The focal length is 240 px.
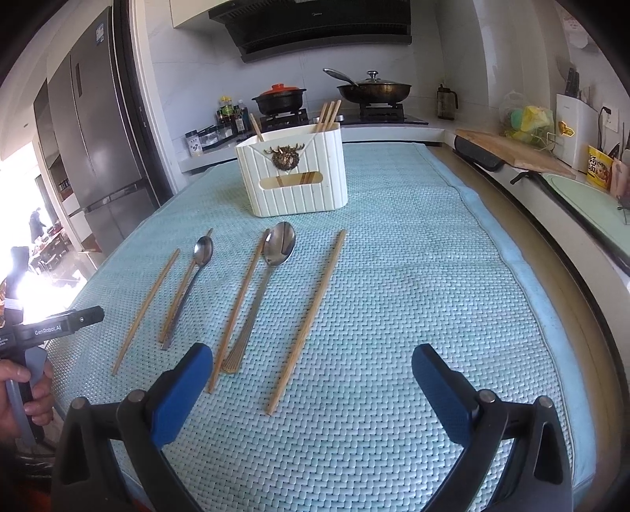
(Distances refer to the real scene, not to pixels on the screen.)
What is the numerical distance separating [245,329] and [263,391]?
67 millimetres

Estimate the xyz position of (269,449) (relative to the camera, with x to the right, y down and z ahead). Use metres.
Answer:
(-0.028, 0.120, 0.130)

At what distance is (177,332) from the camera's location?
0.223 meters

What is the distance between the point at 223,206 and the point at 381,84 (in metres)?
0.757

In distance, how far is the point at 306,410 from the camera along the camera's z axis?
152mm

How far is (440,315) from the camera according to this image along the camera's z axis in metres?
0.192

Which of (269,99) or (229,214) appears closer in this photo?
(229,214)

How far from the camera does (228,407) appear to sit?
6.22 inches

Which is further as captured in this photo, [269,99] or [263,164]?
[269,99]

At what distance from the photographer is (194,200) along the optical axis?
0.542 meters

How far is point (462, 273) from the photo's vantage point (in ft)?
0.735

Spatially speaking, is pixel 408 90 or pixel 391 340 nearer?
pixel 391 340

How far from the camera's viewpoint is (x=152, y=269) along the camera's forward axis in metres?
0.333

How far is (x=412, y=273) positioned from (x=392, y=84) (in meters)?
0.870

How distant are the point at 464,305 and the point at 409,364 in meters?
0.084

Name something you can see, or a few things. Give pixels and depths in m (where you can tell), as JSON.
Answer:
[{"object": "black pot", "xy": [280, 99], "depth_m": 0.823}, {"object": "wok", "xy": [374, 91], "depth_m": 0.704}, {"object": "pale green woven mat", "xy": [394, 295], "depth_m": 0.219}, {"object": "wooden cutting board", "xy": [508, 150]}, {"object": "cream utensil holder", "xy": [293, 175], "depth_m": 0.334}]

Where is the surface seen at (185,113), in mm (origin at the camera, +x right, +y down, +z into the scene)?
(-564, -715, 807)

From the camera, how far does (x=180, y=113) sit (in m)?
0.775
